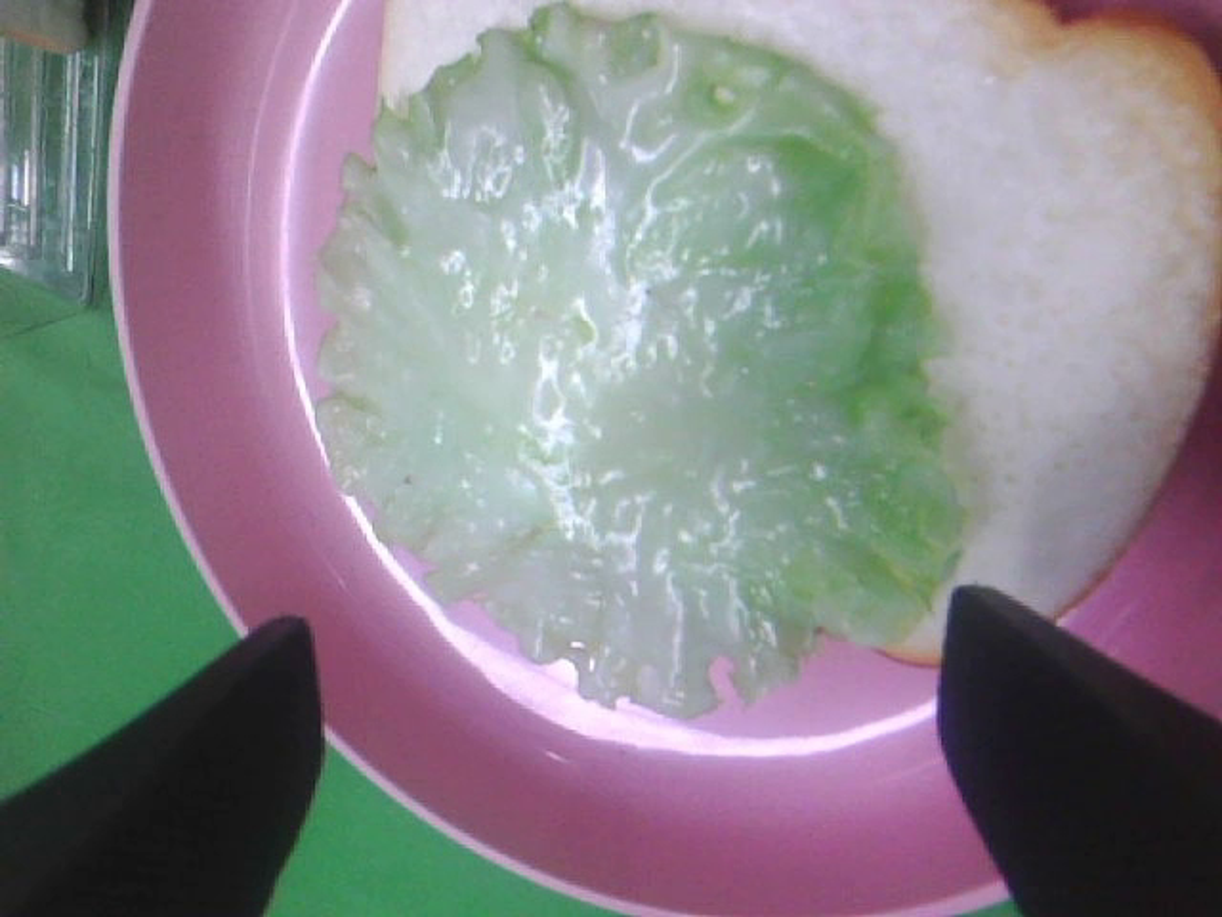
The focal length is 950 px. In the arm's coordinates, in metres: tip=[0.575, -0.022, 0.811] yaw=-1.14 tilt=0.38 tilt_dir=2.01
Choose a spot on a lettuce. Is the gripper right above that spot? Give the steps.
Lettuce: pixel (631, 383)
Where the gripper would land: (700, 530)
Error right in the image ≈ -0.013 m
Error up in the image ≈ 0.024 m
Image right, in the arm's axes = (cos(yaw), sin(yaw)) = (cos(-1.14), sin(-1.14)) = (0.418, -0.909)
Image up, in the arm's axes = (-sin(yaw), cos(yaw)) = (0.909, 0.418)
Move = error right · image right + error up · image up = -0.013 · (0.418, -0.909) + 0.024 · (0.909, 0.418) = (0.016, 0.022) m
Target = tip + move = (0.575, -0.022) + (0.016, 0.022) = (0.591, 0.000) m
Length of the move = √(0.016² + 0.022²) = 0.027 m
Lined up (within 0.02 m)? 0.027 ≥ 0.02, so no
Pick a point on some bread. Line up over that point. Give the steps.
Bread: pixel (1033, 285)
Where the gripper would land: (700, 530)
Error right in the image ≈ 0.042 m
Error up in the image ≈ 0.044 m
Image right, in the arm's axes = (cos(yaw), sin(yaw)) = (cos(-1.14), sin(-1.14)) = (0.418, -0.909)
Image up, in the arm's axes = (-sin(yaw), cos(yaw)) = (0.909, 0.418)
Move = error right · image right + error up · image up = 0.042 · (0.418, -0.909) + 0.044 · (0.909, 0.418) = (0.058, -0.020) m
Target = tip + move = (0.575, -0.022) + (0.058, -0.020) = (0.633, -0.042) m
Length of the move = √(0.058² + (-0.020)²) = 0.061 m
Already lined up (within 0.02 m)? 0.061 ≥ 0.02, so no
